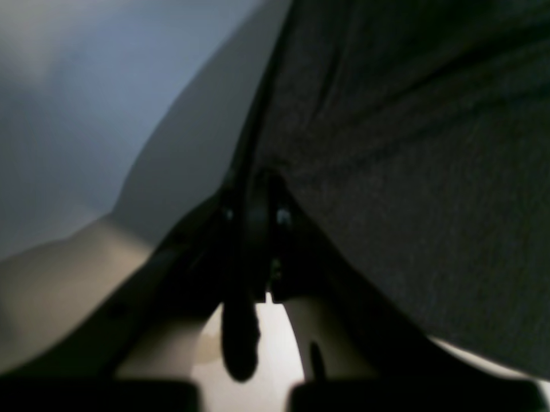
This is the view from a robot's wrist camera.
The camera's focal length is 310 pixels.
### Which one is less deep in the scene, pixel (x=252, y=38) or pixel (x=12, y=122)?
pixel (x=12, y=122)

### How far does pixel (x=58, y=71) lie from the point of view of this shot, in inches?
4in

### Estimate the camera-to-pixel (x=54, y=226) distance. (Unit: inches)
4in

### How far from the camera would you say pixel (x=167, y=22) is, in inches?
5in

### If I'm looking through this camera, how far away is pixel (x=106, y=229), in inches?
4in

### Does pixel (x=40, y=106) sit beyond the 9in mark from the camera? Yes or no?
no

